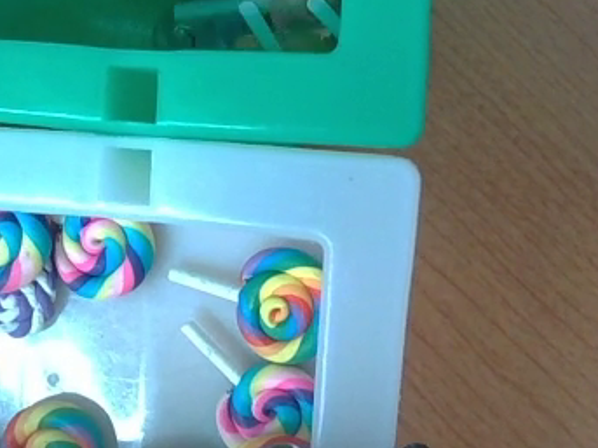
1. What's the camera's distance to the spot at pixel <300, 347>? Round it. Use a full sentence.
The spot at pixel <300, 347> has a depth from the camera of 15 cm.
2. which of the spot at pixel <74, 21> and the spot at pixel <227, 162> does the camera see from farther away
Use a full sentence.
Of the spot at pixel <74, 21> and the spot at pixel <227, 162>, the more remote from the camera is the spot at pixel <74, 21>.
3. I want to know how far the spot at pixel <414, 115> is from the camera. Round it. Use a full sentence.
From where the picture was taken, the spot at pixel <414, 115> is about 8 cm away.
4. Depth to the spot at pixel <304, 178>, please. Round it. Use a full sentence.
The distance from the camera to the spot at pixel <304, 178> is 8 cm.
5. What depth would a depth sensor at the camera report for the spot at pixel <410, 269>? Round it. Use a full sentence.
In this image, the depth of the spot at pixel <410, 269> is roughly 8 cm.
6. How far into the scene is the spot at pixel <136, 307>, counting from the camera? Round it. Use a full sentence.
The spot at pixel <136, 307> is at a depth of 17 cm.
